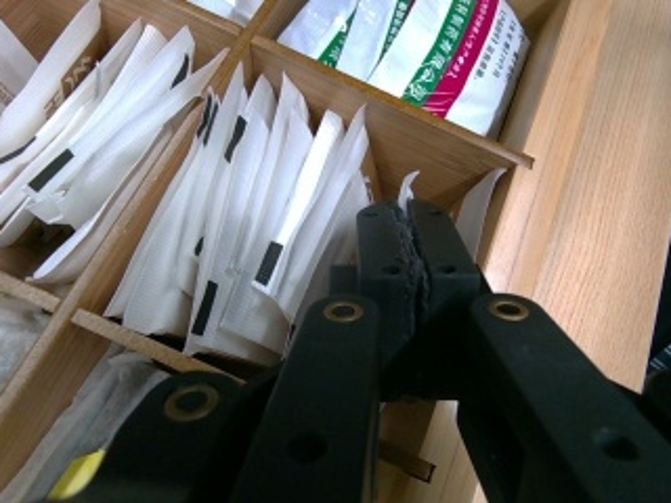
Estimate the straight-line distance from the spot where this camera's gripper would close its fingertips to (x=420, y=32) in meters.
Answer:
0.068

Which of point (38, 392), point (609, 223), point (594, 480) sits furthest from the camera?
point (609, 223)

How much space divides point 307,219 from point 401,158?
3.0 centimetres

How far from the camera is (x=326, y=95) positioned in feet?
0.351

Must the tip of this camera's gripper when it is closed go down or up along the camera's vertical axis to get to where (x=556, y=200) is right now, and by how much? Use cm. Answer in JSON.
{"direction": "up", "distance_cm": 1.8}

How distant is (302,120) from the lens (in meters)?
0.107

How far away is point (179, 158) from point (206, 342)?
0.124ft

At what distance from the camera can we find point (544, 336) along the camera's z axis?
67 mm

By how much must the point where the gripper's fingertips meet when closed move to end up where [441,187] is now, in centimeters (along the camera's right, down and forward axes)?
(0.9, -2.3, 0.3)

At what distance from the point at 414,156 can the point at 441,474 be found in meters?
0.071

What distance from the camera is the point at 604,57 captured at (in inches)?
8.38

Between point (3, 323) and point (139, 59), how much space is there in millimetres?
63

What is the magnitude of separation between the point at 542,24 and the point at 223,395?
14.2cm

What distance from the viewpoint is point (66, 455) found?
3.62 inches

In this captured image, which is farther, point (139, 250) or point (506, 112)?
point (506, 112)

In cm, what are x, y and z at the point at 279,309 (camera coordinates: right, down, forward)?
(-1.1, 1.2, 9.5)

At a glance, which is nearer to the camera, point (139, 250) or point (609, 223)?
point (139, 250)

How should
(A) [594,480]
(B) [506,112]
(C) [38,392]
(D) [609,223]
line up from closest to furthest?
1. (A) [594,480]
2. (C) [38,392]
3. (B) [506,112]
4. (D) [609,223]

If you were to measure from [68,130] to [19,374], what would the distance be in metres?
0.052

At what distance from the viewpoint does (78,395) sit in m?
0.095

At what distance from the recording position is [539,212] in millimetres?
98

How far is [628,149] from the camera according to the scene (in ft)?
0.647

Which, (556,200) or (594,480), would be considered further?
(556,200)

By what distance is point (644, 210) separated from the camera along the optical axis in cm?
18.8

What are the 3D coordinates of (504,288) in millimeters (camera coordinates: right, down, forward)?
(34, 7, 88)

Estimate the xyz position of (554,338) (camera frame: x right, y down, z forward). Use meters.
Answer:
(0.033, 0.013, 0.066)

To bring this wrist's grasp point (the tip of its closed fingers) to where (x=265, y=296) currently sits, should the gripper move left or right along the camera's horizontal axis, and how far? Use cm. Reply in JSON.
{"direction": "left", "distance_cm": 3.2}
